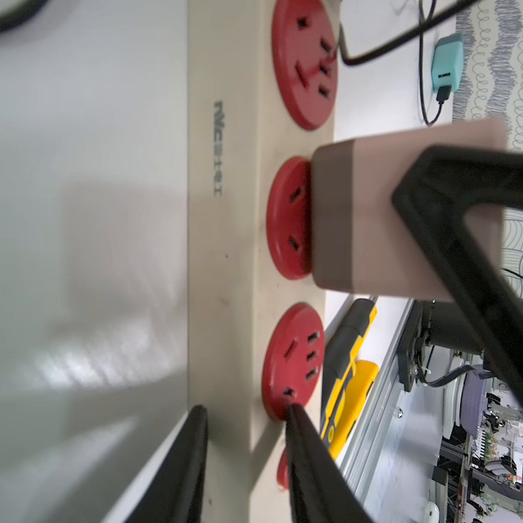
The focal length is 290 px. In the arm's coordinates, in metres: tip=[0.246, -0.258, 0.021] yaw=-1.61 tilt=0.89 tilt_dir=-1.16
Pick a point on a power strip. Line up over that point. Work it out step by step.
Power strip: at (245, 135)
Going straight down, the gripper lands at: (248, 420)
Gap right in the image ~ -0.008 m
Gap up in the image ~ 0.082 m
Image right, in the arm's axes = (cos(yaw), sin(yaw)) = (cos(-1.61), sin(-1.61)) = (-0.039, -0.999)
Image up, in the arm's axes = (-sin(yaw), cos(yaw)) = (0.999, -0.039)
Move = gap right * image right + gap up * image up = -0.008 * (-0.039, -0.999) + 0.082 * (0.999, -0.039) = (0.082, 0.005) m
New position = tip + move = (0.246, -0.258) + (0.082, 0.005) = (0.328, -0.253) m
Distance to move = sqrt(0.082**2 + 0.005**2) = 0.082 m
Already lined up (within 0.02 m)? 0.082 >= 0.02, so no
